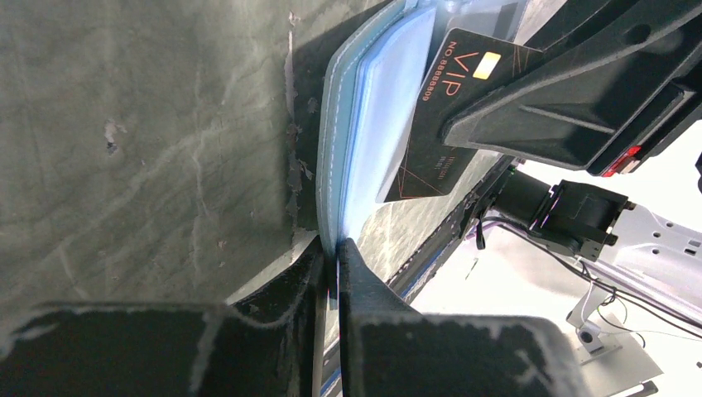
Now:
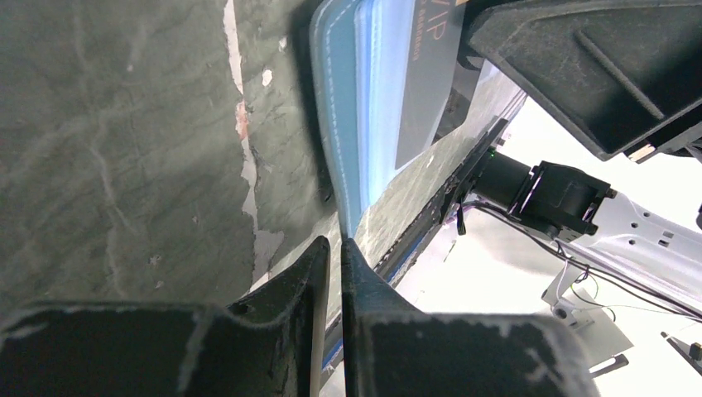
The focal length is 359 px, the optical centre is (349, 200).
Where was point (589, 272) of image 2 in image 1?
[617, 295]
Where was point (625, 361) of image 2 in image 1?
[654, 389]
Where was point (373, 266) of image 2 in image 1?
[392, 273]
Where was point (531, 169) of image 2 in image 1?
[550, 187]
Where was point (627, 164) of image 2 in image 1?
[655, 185]
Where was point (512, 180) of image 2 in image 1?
[532, 197]
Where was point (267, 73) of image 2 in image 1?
[312, 102]
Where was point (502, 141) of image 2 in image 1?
[523, 160]
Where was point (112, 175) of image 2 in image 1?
[203, 176]
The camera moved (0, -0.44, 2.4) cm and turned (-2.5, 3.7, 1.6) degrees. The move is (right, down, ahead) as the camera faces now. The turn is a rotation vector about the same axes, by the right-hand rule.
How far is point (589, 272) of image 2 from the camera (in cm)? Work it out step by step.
In image 1: (617, 295)
Lens distortion: small
Without the rotation = (617, 295) rotated by (2.5, -3.7, -1.6) degrees = (582, 268)
Shift in x = 582 - 589 = -7 px, too small to triangulate
Estimated depth ≈ 76.5 cm
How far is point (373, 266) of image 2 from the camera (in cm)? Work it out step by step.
In image 1: (392, 273)
Lens distortion: small
Without the rotation = (392, 273) rotated by (2.5, -3.7, -1.6) degrees = (370, 256)
Shift in y = 256 - 266 = -10 px
Pixels from centre = 256 - 200 = 56 px
Depth = (focal length × move down - pixels from centre × move ahead) / shift = (359 × (-0.44) - 56 × 2.4) / (-10) = (-157.96 - 134.4) / (-10) = -292.36 / (-10) = 29.2 cm
